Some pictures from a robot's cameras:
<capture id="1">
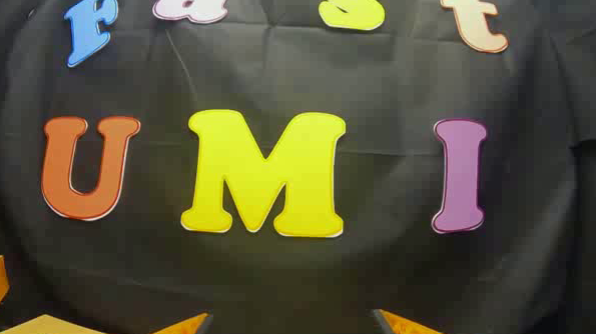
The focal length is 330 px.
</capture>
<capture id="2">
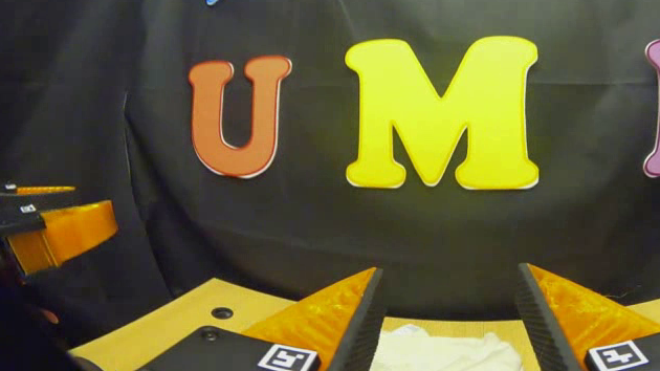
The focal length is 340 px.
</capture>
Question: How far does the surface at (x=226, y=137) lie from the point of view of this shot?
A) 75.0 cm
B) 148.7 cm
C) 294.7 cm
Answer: A

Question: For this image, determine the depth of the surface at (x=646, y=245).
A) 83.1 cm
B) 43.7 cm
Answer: B

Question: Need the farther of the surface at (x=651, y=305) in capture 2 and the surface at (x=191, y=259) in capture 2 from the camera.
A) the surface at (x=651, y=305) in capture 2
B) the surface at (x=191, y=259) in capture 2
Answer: B

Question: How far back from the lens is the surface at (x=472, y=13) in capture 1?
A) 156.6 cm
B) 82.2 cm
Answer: B

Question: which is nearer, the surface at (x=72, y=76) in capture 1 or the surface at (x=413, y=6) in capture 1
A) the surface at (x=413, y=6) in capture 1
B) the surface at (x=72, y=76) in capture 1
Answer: B

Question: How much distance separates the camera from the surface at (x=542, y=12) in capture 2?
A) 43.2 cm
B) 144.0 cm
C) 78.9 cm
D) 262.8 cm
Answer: A

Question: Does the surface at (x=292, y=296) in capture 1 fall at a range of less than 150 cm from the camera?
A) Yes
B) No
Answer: A

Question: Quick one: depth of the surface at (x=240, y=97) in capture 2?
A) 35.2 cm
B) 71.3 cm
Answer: B

